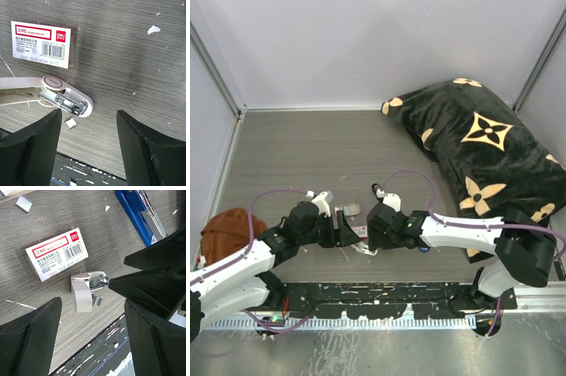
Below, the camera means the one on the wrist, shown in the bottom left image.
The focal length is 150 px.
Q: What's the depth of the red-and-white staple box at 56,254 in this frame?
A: Roughly 16.7cm
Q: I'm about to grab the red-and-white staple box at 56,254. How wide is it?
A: Roughly 3.7cm
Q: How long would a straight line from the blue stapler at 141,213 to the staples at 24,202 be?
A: Roughly 18.6cm
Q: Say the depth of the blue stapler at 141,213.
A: Roughly 25.5cm
